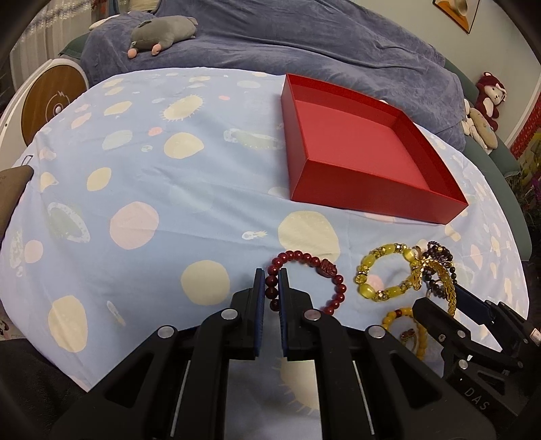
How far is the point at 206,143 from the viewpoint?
212 mm

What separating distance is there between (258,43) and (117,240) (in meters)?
1.22

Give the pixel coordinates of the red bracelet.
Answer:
(306, 283)

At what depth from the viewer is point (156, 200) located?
163mm

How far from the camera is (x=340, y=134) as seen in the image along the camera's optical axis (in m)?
0.28

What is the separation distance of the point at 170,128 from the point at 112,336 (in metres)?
0.23

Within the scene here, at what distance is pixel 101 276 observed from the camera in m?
0.12

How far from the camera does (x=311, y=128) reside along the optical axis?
270 millimetres

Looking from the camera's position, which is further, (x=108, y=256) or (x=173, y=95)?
(x=173, y=95)

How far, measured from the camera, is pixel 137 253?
0.440 feet

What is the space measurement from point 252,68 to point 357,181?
800 mm

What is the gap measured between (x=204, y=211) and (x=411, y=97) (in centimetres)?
120.7

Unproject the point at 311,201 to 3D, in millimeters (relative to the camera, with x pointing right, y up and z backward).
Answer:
(37, 16, -184)

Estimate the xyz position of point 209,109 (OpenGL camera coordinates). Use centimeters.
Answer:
(-8.7, 15.6, -25.6)

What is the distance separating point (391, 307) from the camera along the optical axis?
0.15m

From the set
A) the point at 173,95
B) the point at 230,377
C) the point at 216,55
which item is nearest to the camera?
the point at 230,377

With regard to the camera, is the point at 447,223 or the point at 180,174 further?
the point at 447,223

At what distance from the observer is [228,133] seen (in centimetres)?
22.8
